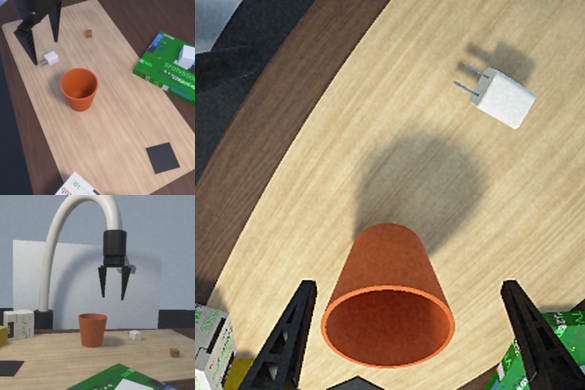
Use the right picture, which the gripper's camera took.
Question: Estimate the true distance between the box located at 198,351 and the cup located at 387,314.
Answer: They're about 18.5 centimetres apart.

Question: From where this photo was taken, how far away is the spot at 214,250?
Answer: The spot at 214,250 sits about 26.5 centimetres away.

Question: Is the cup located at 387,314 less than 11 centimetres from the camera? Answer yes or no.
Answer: no

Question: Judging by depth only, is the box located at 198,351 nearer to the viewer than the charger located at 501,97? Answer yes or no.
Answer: no

